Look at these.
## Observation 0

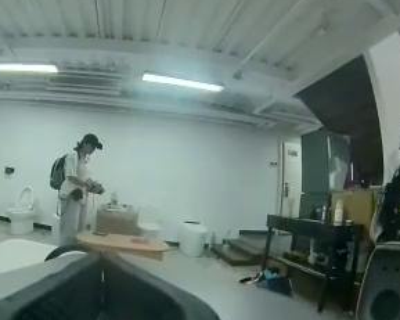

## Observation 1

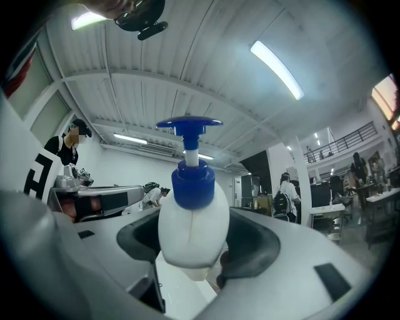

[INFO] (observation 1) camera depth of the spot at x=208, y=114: 7 feet
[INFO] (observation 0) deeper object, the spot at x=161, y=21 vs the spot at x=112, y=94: the spot at x=112, y=94
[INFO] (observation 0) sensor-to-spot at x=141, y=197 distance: 12 feet
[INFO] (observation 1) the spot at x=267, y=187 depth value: 12 feet
